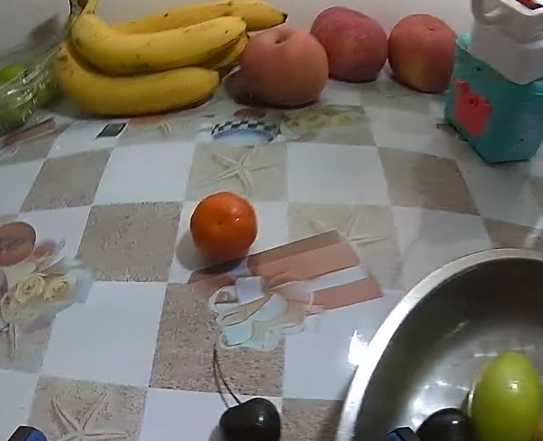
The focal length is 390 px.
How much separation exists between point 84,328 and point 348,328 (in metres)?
0.144

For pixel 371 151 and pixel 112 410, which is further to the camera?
pixel 371 151

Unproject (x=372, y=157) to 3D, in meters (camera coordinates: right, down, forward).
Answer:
(0.074, -0.048, 0.281)

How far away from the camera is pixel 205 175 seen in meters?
0.270

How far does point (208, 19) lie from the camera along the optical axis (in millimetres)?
331

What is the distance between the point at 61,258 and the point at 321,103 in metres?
0.242

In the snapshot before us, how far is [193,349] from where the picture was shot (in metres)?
0.187

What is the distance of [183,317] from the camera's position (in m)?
0.199

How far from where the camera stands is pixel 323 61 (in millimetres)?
305

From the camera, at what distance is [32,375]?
0.575 ft

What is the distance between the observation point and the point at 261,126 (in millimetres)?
306

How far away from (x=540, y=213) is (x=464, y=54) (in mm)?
131

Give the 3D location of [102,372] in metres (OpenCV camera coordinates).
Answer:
(-0.087, 0.077, 0.178)

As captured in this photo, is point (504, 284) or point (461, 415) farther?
point (504, 284)

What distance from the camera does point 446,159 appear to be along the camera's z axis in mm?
286

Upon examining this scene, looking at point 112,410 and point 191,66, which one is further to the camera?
point 191,66

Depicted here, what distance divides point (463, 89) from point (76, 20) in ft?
1.134
